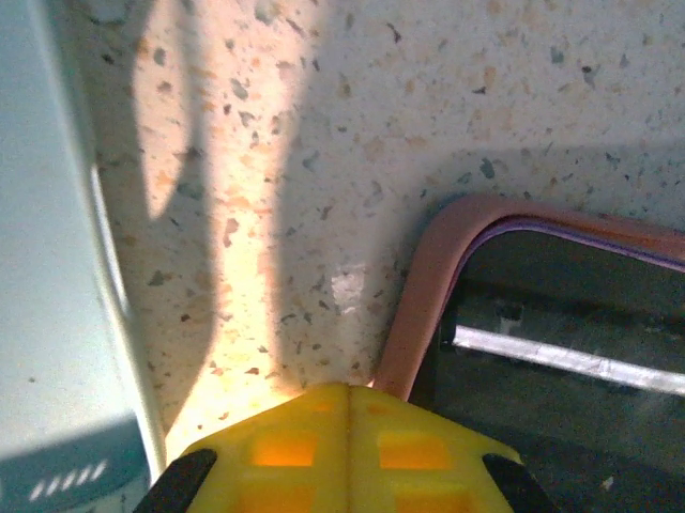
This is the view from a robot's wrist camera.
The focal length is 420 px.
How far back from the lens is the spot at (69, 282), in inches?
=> 2.4 inches.
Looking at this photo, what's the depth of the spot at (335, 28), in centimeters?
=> 6.5 centimeters.
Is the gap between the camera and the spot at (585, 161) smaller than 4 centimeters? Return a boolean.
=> False
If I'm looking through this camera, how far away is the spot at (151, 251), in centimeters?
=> 6.6 centimeters.
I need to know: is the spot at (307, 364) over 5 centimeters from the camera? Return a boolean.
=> True
